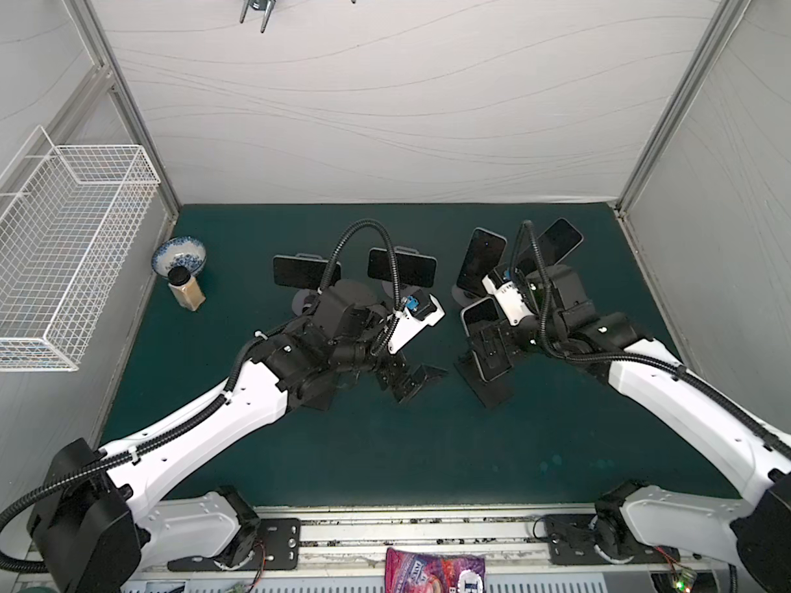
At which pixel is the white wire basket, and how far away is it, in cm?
(24, 277), 69.9 cm
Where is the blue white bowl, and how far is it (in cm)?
(187, 252), 111.0 cm
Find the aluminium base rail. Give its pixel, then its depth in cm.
(263, 540), 75.0 cm
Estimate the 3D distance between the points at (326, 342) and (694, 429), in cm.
40.7
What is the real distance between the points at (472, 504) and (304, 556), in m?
0.283
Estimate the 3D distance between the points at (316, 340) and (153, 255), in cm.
65.1
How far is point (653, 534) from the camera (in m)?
0.614
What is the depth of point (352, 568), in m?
0.740
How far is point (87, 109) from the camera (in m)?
0.866
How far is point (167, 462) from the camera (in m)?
0.439
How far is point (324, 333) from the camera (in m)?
0.586
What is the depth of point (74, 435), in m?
0.856
